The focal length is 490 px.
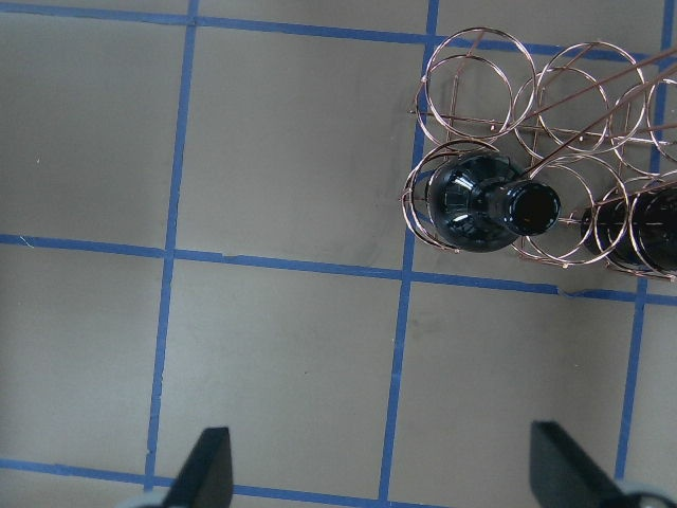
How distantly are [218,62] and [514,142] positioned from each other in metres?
0.31

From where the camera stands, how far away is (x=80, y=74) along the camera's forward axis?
0.50m

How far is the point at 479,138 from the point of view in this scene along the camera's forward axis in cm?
48.9

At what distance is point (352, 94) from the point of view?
49.5 centimetres

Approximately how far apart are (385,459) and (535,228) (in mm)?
346

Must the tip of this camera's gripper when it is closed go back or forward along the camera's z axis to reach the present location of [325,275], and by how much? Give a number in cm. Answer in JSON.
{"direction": "forward", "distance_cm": 34.1}

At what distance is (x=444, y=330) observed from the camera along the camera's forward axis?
1.639 ft

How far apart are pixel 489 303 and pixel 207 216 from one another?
0.30 m

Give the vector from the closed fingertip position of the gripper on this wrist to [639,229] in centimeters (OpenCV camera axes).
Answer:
(22.2, -7.7, 22.4)

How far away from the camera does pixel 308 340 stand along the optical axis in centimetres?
50.4

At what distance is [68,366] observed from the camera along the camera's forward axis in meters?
0.51

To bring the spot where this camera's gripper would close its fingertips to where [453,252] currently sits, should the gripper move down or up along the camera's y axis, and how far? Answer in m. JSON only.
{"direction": "up", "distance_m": 0.059}

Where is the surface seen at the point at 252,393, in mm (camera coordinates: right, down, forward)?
(-91, 143, 507)

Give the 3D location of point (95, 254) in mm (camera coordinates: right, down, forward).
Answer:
(-253, 0, 508)

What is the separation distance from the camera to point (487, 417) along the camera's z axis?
19.72 inches

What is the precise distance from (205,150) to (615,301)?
0.44 meters

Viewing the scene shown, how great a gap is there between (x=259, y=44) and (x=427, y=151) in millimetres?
201

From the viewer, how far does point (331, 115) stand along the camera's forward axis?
496 millimetres

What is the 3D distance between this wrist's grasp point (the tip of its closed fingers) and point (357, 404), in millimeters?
357

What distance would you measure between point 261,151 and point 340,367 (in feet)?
0.77

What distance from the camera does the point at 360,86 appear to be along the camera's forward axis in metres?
0.49

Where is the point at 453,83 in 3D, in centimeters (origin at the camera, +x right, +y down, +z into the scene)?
(11.2, -17.1, 49.1)
